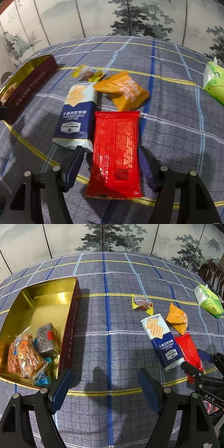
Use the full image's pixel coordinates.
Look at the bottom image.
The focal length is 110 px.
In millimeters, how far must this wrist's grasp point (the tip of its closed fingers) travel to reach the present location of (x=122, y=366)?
58

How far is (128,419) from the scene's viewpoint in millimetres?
137

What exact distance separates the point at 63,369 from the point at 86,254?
1.665ft

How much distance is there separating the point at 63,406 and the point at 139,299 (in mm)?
264

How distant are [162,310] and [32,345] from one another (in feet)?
0.970

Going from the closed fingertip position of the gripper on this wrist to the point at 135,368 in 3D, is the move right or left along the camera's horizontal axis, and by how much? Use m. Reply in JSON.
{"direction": "right", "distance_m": 0.050}

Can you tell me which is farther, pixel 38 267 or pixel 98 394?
pixel 38 267

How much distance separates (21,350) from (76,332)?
11.5 cm

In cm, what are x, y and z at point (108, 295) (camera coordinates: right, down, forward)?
(-0.7, -10.3, 25.2)

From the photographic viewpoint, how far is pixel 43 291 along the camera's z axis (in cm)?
23.0

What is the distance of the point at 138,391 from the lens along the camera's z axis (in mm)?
162

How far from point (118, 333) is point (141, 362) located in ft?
0.229

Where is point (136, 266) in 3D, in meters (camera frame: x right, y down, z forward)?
(0.101, -0.272, 0.343)

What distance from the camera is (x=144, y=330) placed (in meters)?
0.208

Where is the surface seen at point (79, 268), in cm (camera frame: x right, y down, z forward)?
(-11.3, -24.9, 31.4)

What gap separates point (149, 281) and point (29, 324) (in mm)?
369

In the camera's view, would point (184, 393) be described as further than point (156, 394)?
Yes

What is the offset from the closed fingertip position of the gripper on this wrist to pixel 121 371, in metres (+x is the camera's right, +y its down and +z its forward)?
(0.025, 0.019, 0.046)

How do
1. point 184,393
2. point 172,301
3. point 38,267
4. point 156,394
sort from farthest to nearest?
point 38,267
point 172,301
point 184,393
point 156,394

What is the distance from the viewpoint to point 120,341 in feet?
0.655

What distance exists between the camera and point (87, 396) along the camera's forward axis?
15.2cm

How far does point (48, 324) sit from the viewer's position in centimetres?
17.6

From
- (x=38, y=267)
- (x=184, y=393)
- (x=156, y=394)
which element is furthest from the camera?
(x=38, y=267)

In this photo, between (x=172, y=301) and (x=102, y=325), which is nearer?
(x=102, y=325)

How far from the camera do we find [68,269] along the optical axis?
0.310 metres

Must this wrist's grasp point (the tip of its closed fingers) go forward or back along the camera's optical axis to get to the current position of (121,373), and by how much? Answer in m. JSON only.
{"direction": "forward", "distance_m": 0.045}

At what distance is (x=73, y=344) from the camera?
0.191m
